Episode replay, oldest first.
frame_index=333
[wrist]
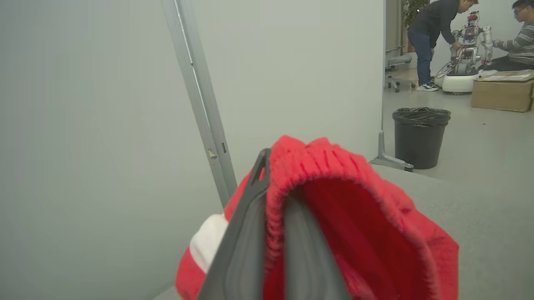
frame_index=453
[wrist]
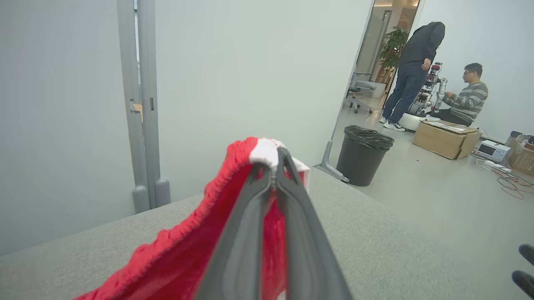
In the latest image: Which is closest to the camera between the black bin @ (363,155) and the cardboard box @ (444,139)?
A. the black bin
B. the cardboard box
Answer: A
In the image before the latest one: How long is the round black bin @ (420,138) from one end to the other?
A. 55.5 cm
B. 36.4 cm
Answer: B
